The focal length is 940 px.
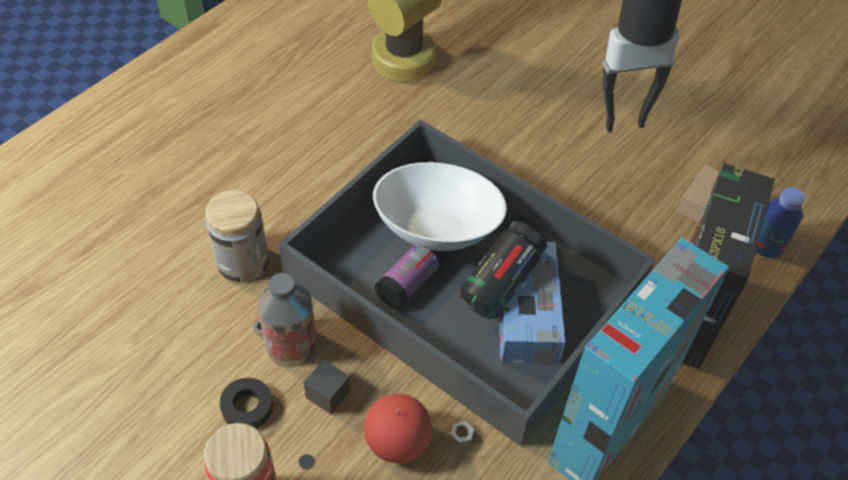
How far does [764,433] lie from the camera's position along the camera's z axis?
2039mm

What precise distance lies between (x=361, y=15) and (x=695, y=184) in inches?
25.57

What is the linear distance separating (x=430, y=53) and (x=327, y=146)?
0.789ft

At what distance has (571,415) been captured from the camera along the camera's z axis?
102.4cm

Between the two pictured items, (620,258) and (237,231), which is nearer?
(237,231)

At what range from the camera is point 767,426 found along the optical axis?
6.723ft

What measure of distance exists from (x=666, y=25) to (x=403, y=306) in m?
0.49

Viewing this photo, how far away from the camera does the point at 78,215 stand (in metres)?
1.35

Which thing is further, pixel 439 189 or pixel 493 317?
pixel 439 189

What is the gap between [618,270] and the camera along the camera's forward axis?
4.248 ft

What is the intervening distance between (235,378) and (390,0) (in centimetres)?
61.3

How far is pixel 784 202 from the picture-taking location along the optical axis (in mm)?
1265

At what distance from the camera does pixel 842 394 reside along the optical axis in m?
2.10

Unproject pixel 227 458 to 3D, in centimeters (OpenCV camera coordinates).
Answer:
(-20.6, 22.9, 98.0)

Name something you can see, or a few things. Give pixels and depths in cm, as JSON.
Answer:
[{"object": "jar", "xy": [237, 235], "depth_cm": 120.6}]

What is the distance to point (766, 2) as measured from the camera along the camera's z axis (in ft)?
5.53

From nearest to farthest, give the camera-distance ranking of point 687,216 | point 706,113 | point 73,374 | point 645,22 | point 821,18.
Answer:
point 645,22 → point 73,374 → point 687,216 → point 706,113 → point 821,18

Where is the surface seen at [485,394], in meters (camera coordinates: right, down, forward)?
(0.074, 0.186, 1.124)
